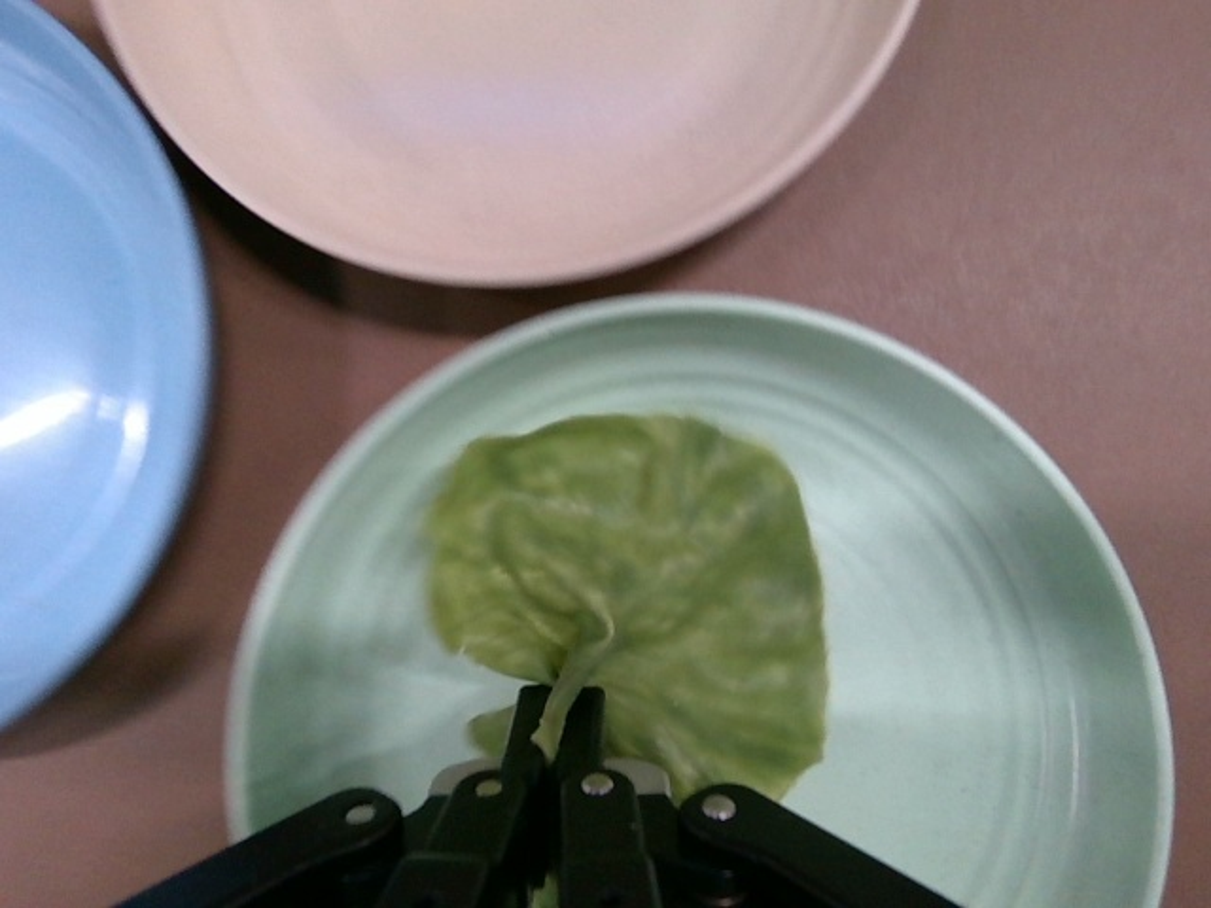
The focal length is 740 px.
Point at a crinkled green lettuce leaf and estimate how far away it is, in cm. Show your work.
Position in the image: (629, 557)
Endpoints: (431, 611), (821, 603)
Span in pixels = sqrt((821 - 431)^2 + (611 - 603)^2) = 390 px
True span ≈ 8.5 cm
Depth = focal length * true span / span in pixels = 740 * 8.5 / 390 = 16.1 cm
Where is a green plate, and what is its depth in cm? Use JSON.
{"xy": [998, 761], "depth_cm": 16.4}
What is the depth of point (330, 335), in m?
0.19
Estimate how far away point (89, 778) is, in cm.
18.6
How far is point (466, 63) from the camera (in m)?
0.18
